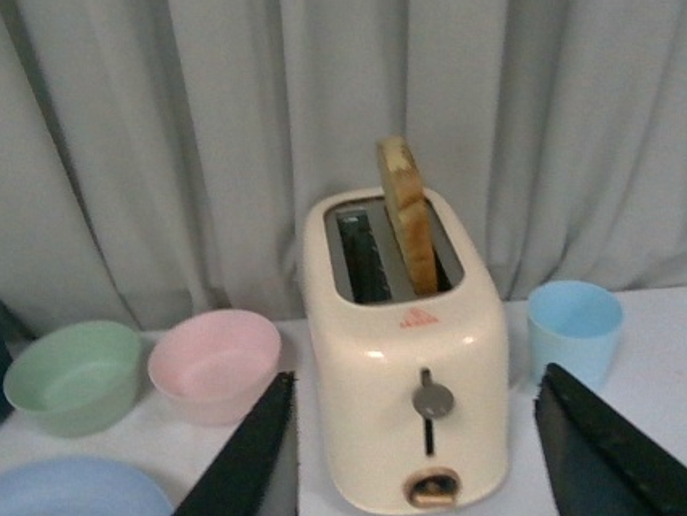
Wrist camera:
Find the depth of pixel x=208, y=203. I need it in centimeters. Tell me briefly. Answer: In this image, the depth of pixel x=208, y=203 is roughly 56.1 cm.
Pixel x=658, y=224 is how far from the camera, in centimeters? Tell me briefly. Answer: Looking through the camera, pixel x=658, y=224 is about 59.0 cm away.
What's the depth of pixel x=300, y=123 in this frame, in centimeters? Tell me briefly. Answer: Seen from the camera, pixel x=300, y=123 lies at a depth of 50.5 cm.
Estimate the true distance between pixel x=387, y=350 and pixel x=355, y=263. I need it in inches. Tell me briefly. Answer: The vector from pixel x=387, y=350 to pixel x=355, y=263 has a length of 4.1 in.
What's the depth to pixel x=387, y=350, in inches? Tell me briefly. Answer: The camera is separated from pixel x=387, y=350 by 15.3 in.
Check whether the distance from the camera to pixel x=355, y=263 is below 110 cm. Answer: Yep.
